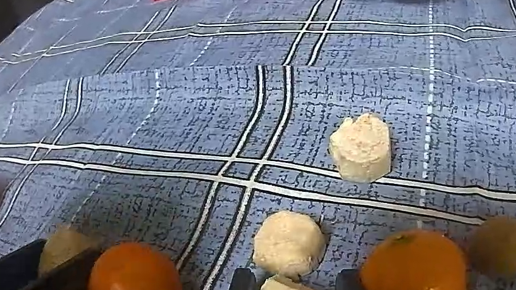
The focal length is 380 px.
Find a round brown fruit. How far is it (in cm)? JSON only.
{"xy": [502, 247], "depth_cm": 10.8}
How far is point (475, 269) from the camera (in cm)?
11.9
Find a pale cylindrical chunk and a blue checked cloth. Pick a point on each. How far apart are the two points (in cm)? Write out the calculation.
Pale cylindrical chunk: at (361, 141), depth ≈ 14.7 cm
Blue checked cloth: at (124, 116), depth ≈ 21.3 cm
Difference in the image plane ≈ 13.2 cm
Depth difference = 21.3 − 14.7 = 6.6 cm
Distance = √(difference in the image plane² + depth difference²) = √(13.2² + 6.6²) = 14.8 cm
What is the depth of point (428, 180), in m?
0.148
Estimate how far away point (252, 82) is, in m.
0.195
